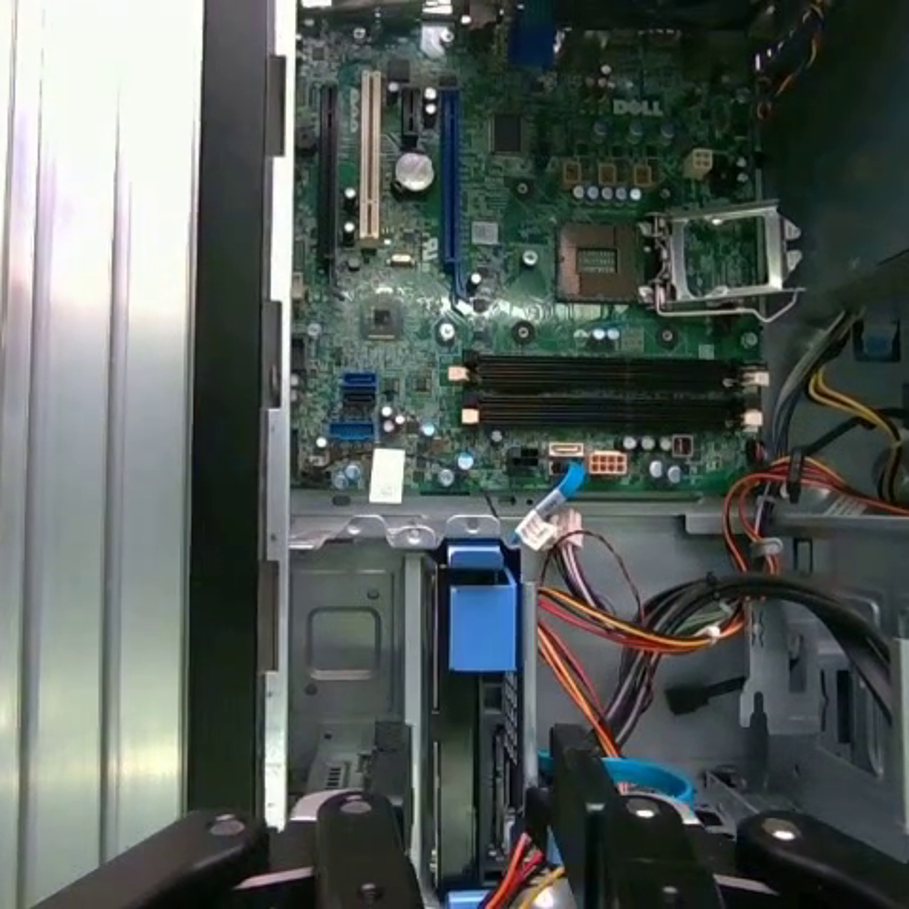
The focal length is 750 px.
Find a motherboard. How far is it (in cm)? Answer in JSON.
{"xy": [493, 171], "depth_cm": 39.4}
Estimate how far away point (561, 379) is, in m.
0.38
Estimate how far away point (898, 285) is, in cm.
34.2
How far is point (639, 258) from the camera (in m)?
0.40
